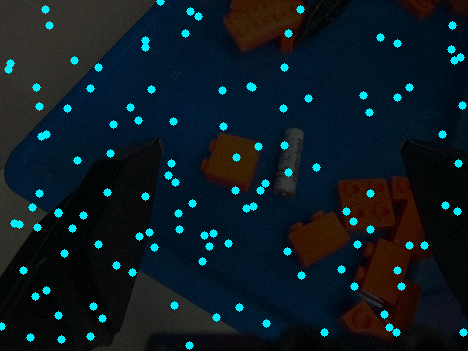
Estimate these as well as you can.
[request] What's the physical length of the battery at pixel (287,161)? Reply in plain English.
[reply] Judging from the image, the battery at pixel (287,161) is about 4.6 cm long.
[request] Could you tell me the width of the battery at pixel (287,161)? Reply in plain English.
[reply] The width across the battery at pixel (287,161) works out to 1.4 cm.
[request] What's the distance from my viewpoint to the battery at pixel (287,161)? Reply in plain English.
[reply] The range from the camera to the battery at pixel (287,161) is 22.3 cm.
